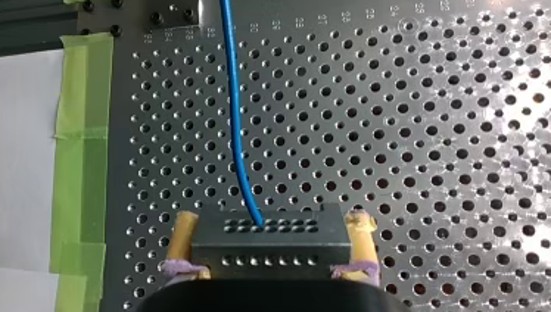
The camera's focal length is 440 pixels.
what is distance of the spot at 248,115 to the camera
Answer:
about 0.378 m
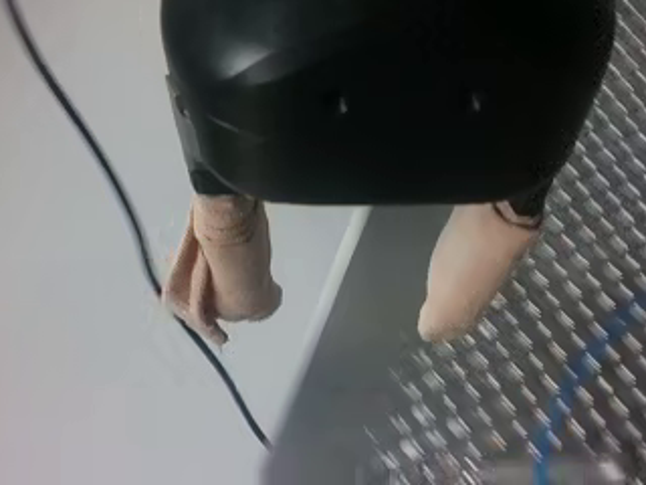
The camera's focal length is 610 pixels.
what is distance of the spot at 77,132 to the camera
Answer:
about 0.422 m
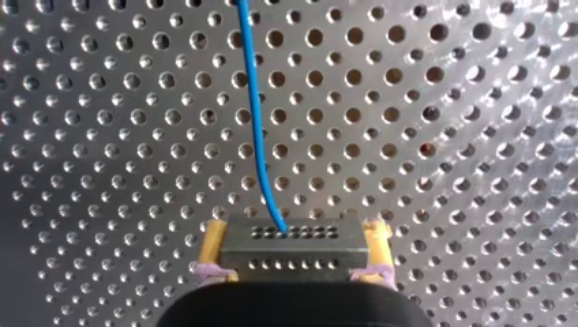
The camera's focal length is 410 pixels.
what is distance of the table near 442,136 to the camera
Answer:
about 0.220 m
